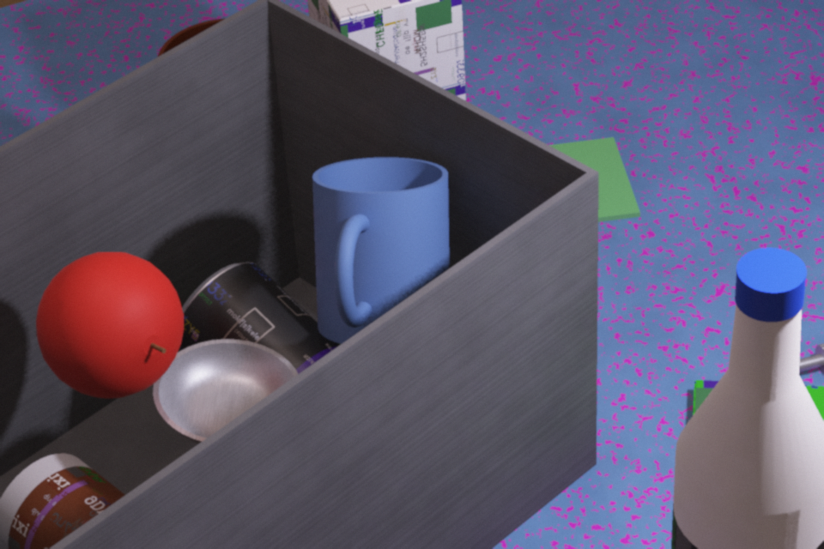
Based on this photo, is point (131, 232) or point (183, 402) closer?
point (183, 402)

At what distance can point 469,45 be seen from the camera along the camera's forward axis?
158.1cm

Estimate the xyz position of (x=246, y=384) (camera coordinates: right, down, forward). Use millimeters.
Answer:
(-92, 61, 1163)

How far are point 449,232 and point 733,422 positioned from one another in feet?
1.03

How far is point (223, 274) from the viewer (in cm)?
119.3

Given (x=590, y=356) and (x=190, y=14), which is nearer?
(x=590, y=356)

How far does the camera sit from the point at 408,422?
1074 millimetres

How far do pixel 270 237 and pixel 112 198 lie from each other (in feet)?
0.49

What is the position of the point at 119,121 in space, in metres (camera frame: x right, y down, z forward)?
(-0.167, -0.087, 1.196)

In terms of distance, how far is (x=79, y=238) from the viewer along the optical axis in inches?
47.83

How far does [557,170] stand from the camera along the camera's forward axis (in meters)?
1.12

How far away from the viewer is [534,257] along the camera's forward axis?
3.581ft

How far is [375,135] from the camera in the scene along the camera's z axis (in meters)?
1.23

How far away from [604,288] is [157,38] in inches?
17.62

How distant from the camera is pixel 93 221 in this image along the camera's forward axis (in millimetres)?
1218

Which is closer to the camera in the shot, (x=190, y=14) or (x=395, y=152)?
(x=395, y=152)

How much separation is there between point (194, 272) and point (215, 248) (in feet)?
0.07
